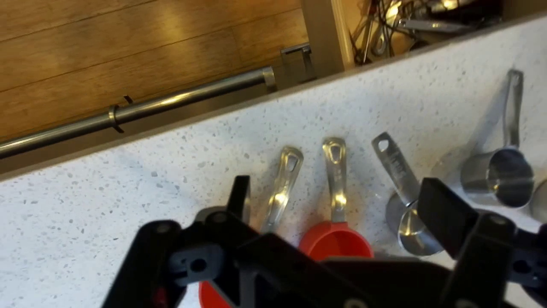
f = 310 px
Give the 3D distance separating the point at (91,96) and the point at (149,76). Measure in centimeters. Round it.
around 21 cm
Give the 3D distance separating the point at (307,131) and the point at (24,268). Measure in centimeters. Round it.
around 26 cm
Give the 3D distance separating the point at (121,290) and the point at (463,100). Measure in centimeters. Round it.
around 30 cm
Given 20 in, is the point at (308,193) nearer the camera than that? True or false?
true
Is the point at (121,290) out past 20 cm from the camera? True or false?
false
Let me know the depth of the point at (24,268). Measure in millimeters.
around 257 mm
